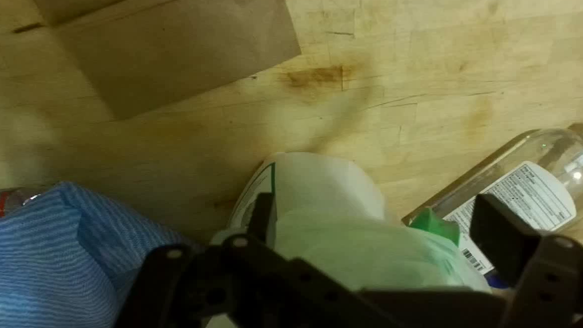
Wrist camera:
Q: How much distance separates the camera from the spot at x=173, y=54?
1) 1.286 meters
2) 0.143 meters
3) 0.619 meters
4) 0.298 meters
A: 4
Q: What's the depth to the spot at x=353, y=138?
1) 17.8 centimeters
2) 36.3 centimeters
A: 2
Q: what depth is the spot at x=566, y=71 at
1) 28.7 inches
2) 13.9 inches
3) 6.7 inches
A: 2
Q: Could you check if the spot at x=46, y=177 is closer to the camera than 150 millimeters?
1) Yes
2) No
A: 2
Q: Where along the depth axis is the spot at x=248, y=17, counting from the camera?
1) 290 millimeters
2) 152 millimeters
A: 1
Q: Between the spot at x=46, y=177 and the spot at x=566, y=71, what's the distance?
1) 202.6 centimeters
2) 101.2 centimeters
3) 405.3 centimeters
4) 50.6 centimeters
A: 4
